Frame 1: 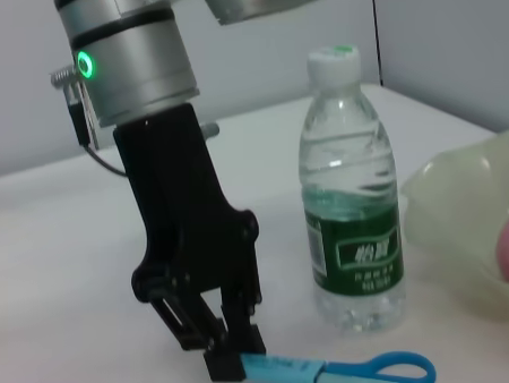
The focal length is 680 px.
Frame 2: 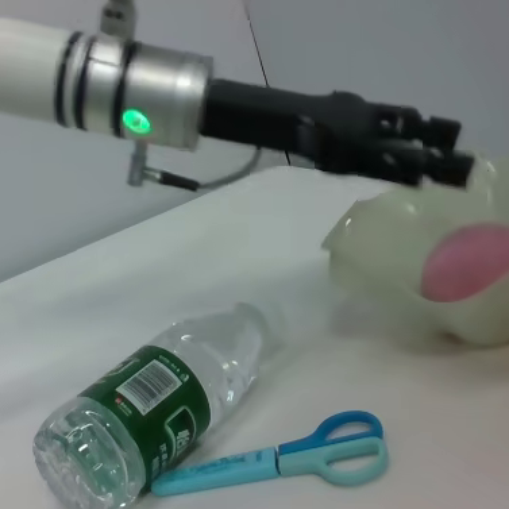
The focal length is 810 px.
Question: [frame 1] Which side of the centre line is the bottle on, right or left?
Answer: Right.

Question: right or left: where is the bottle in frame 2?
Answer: Left.

